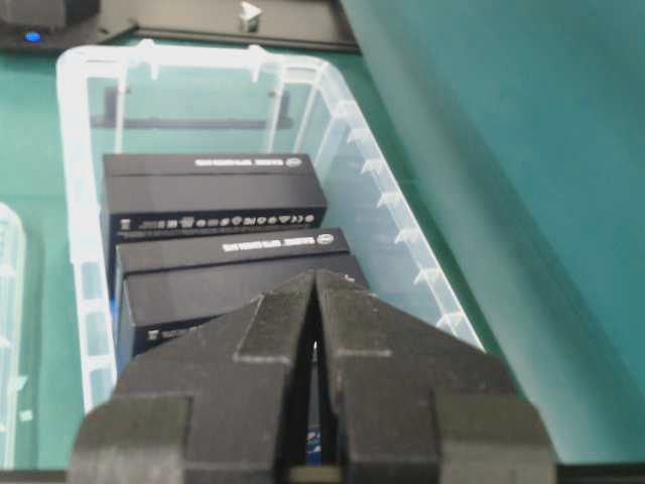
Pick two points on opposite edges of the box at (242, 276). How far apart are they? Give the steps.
Physical span ~ 15.0 cm
Endpoints: (118, 318), (344, 243)
Span in pixels = sqrt((344 - 118)**2 + (318 - 243)**2) = 238 px
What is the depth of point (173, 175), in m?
0.432
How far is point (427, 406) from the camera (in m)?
0.077
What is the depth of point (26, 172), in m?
0.556
